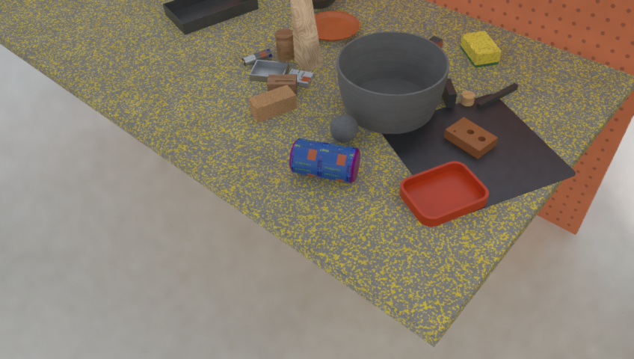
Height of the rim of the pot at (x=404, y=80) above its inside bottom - 108 mm
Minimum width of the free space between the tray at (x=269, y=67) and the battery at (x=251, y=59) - 6 mm
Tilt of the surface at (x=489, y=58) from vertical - 1°
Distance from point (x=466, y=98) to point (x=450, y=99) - 35 mm
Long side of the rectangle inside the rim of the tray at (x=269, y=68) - 73 mm
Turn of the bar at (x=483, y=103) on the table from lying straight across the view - 35°
